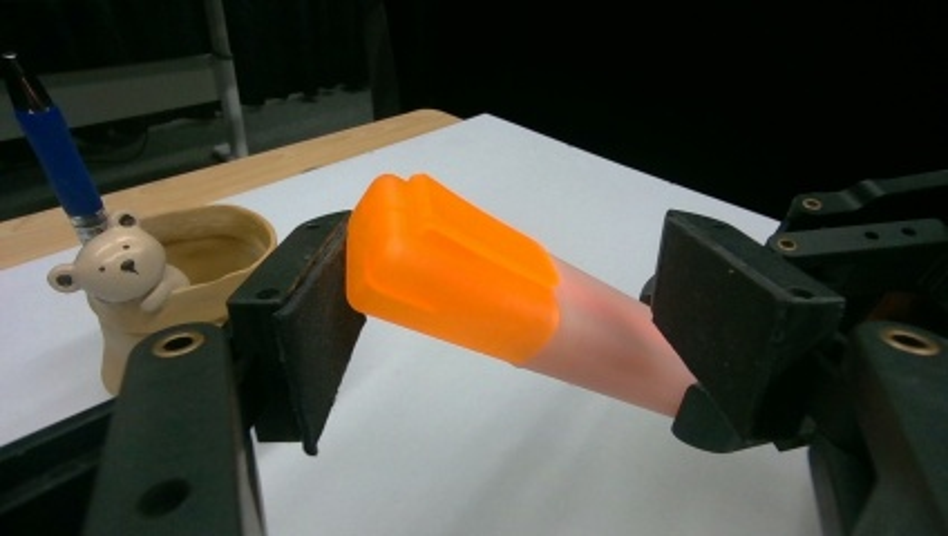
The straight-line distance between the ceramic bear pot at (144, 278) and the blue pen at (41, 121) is fifty-eight millimetres.
